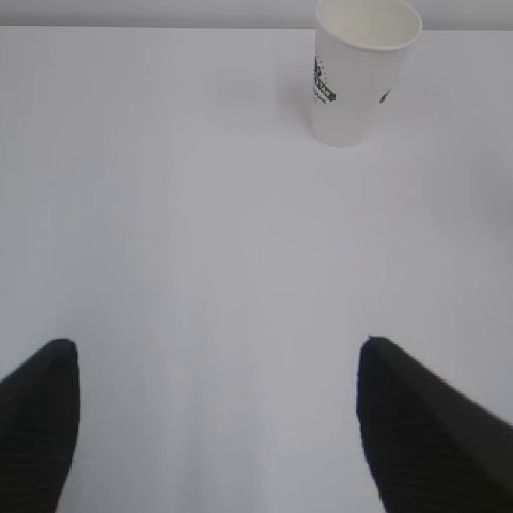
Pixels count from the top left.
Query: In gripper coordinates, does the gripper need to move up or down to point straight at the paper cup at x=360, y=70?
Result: up
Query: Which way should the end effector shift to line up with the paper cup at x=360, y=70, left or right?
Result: right
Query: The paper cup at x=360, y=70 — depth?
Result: approximately 16.8 inches
